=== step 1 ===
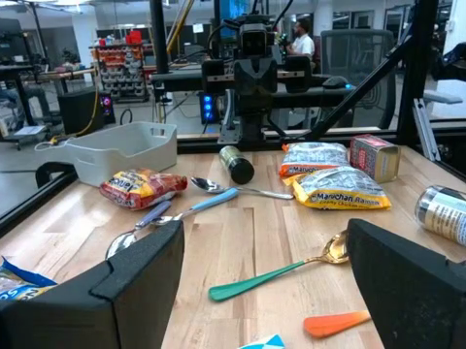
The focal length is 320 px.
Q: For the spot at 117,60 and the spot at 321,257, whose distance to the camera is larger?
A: spot at 117,60
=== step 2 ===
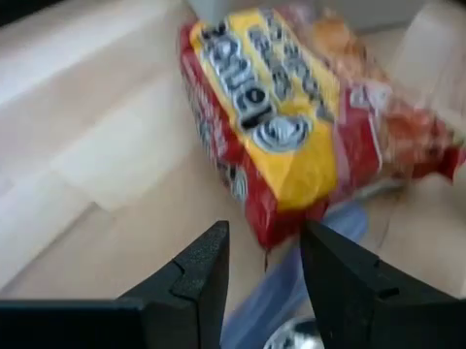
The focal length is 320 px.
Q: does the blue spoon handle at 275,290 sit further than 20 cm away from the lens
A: nope
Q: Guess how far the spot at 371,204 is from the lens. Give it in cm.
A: 14.6
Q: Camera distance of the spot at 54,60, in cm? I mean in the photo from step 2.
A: 17.6
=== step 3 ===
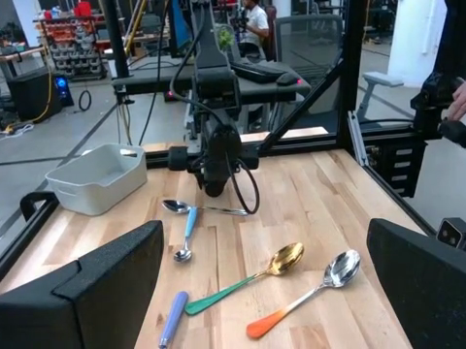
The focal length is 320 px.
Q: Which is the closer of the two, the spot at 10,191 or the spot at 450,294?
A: spot at 450,294
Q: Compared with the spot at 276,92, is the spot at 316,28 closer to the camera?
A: nope
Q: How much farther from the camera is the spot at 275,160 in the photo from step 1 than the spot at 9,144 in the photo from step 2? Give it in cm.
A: 54.3
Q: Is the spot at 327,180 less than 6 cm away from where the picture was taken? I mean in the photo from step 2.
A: nope
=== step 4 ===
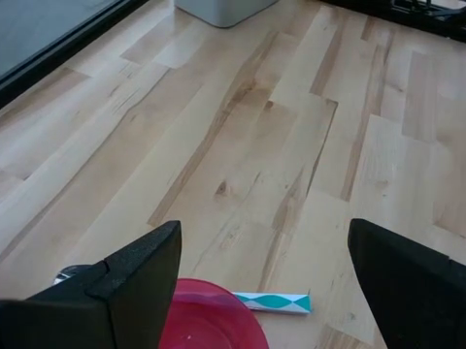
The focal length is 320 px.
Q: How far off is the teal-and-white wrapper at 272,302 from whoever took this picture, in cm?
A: 25.1
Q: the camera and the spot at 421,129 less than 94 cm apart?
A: yep
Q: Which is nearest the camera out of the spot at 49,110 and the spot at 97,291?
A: spot at 97,291
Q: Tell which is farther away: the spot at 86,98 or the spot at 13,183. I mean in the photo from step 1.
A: spot at 86,98
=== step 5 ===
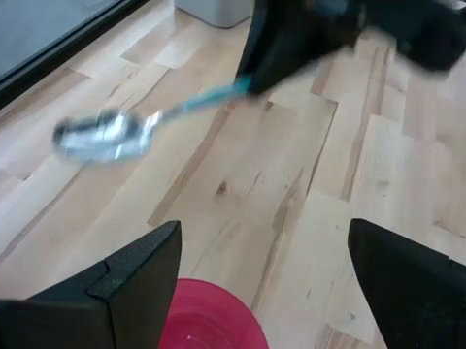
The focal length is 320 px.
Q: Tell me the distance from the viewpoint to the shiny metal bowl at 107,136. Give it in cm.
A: 19.1
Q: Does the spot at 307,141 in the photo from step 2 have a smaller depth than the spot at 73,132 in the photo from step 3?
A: yep
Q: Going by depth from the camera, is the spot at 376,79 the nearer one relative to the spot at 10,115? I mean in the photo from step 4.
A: nope
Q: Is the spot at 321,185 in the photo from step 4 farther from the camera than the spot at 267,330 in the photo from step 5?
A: yep
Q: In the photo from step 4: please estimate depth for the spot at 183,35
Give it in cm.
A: 49.1
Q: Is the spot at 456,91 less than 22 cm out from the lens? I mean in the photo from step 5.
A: nope
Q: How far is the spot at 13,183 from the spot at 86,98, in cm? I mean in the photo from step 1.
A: 206.1
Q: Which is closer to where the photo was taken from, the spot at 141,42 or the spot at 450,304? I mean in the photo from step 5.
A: spot at 450,304
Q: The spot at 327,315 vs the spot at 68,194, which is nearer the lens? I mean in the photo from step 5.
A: spot at 327,315
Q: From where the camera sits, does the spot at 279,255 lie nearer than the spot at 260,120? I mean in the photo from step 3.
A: yep
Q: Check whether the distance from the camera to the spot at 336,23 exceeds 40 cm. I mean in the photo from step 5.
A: nope
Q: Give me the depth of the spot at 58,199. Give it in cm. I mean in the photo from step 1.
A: 56.0
